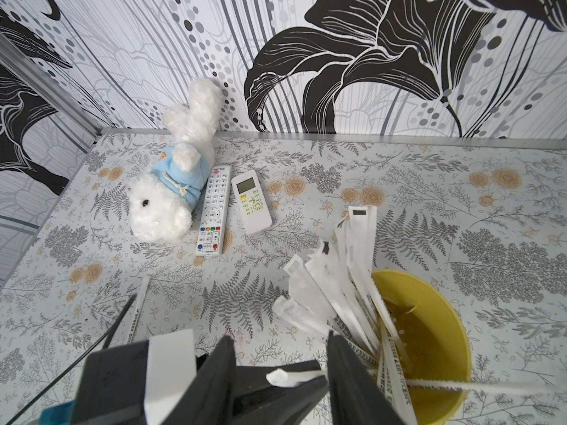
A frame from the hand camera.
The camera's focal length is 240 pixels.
**Question:** Find the distance between pixel [555, 176] and the camera. Give it in cm. No need to be exact.
**Answer:** 39cm

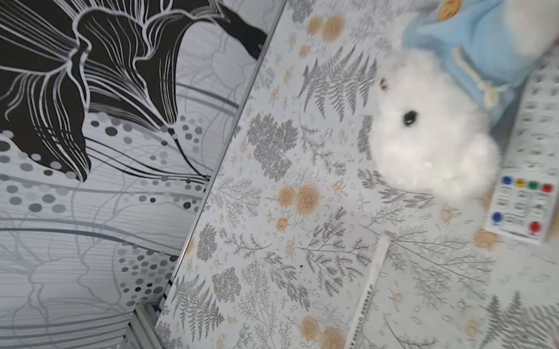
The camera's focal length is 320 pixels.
**Question:** Find the distance between pixel [356, 223] and the camera. Give it in cm. No need to be exact.
**Answer:** 38cm

